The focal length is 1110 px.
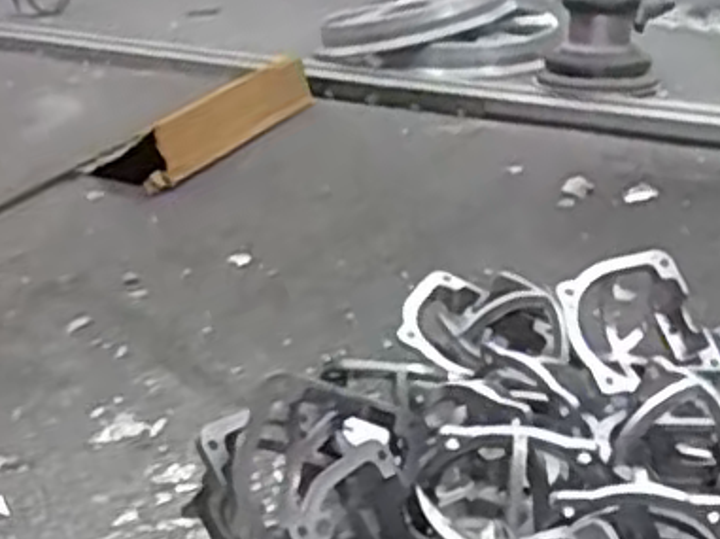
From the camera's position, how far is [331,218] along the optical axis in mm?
885

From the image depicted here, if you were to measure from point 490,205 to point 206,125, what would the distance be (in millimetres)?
276

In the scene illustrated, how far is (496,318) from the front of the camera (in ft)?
2.006

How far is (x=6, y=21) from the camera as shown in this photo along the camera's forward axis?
4.957 feet

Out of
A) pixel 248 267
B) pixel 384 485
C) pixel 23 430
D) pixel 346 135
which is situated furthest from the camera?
pixel 346 135

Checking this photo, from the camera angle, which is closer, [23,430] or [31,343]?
[23,430]

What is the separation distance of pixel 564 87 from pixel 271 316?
1.421 ft

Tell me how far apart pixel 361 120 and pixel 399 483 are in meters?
0.612

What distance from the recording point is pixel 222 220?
3.055 feet

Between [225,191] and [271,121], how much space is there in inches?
4.98

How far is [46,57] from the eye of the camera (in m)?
1.378

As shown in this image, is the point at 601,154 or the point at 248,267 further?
the point at 601,154

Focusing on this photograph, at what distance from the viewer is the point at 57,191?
101.4 cm

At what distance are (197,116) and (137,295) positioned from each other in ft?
0.765

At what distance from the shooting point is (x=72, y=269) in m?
0.862

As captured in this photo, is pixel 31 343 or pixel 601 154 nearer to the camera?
pixel 31 343

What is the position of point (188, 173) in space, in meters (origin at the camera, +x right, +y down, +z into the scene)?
(-0.149, -0.083, 0.995)

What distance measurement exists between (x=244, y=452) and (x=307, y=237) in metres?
0.384

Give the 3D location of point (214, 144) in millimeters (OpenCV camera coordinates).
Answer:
(-128, -109, 1013)

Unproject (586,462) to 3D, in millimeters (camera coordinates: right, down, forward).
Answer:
(98, 83, 469)

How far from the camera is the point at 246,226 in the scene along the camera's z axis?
35.41 inches

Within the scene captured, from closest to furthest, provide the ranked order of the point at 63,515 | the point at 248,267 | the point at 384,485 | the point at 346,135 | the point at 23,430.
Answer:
the point at 384,485, the point at 63,515, the point at 23,430, the point at 248,267, the point at 346,135

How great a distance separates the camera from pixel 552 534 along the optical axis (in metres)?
0.431
